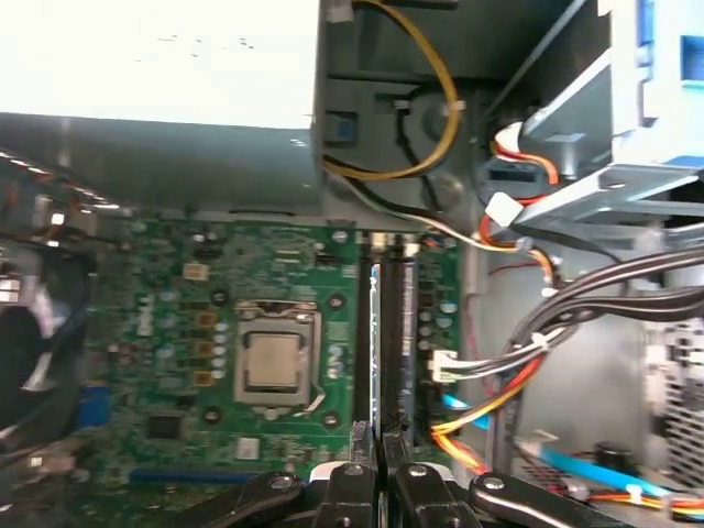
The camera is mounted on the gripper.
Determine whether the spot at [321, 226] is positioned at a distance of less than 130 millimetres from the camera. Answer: No
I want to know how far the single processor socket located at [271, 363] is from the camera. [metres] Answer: 0.274 metres
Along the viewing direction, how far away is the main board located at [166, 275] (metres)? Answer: 0.282 metres
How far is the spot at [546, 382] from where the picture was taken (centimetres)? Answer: 31.0 centimetres
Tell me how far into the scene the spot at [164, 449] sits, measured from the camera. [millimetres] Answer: 273 millimetres
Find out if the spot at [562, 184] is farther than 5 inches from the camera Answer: Yes
